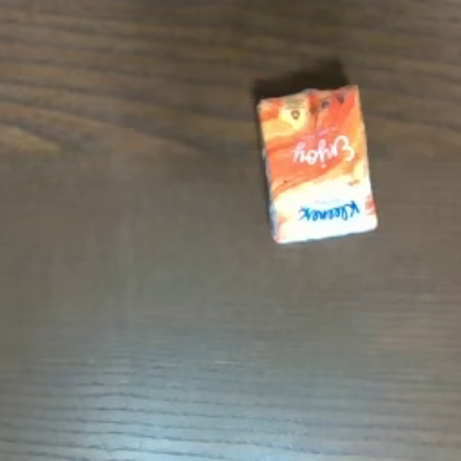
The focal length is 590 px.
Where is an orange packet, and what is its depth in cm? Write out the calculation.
Position in the image: (311, 120)
Opposite edges: (306, 91), (325, 236)
Apparent size = √((325 - 306)² + (236 - 91)²) = 146 px
True size ≈ 7.5 cm
Distance from the camera = focal length · true size / apparent size = 590 · 7.5 / 146 = 30.3 cm
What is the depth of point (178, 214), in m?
0.322
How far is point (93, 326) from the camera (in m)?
0.321
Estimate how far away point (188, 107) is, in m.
0.320
